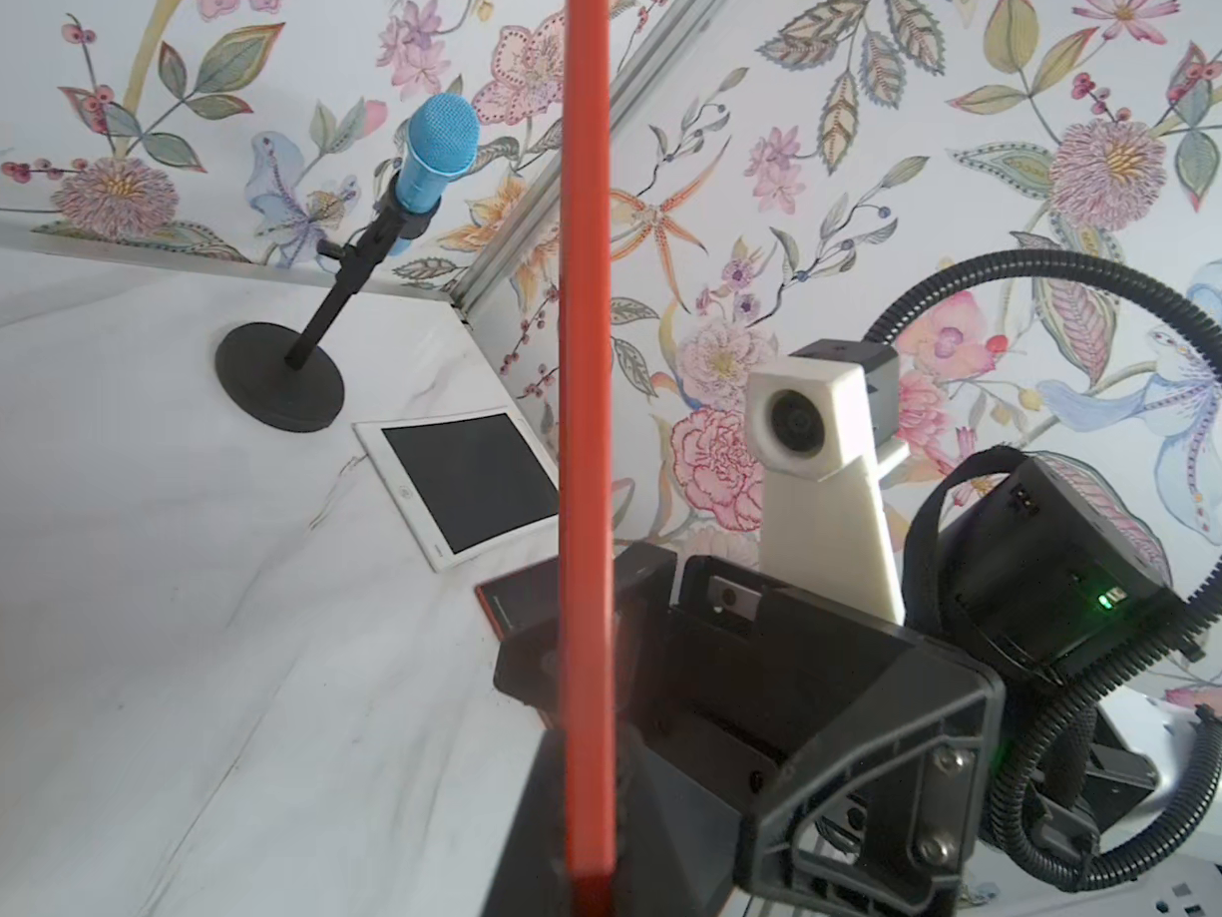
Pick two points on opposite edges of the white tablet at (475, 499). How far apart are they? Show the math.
Physical span ~ 14.6 cm
Edges: (443, 417), (494, 546)
Span in the image = sqrt((494 - 443)**2 + (546 - 417)**2) = 139 px
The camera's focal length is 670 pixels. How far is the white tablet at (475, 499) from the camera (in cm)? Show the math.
Depth = focal length * physical span / span in the image = 670 * 14.6 / 139 = 70.4 cm
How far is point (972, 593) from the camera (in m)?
0.229
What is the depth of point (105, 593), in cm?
39.2
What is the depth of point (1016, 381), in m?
0.676
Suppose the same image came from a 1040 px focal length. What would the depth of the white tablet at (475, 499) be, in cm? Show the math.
Depth = focal length * physical span / span in the image = 1040 * 14.6 / 139 = 109.2 cm
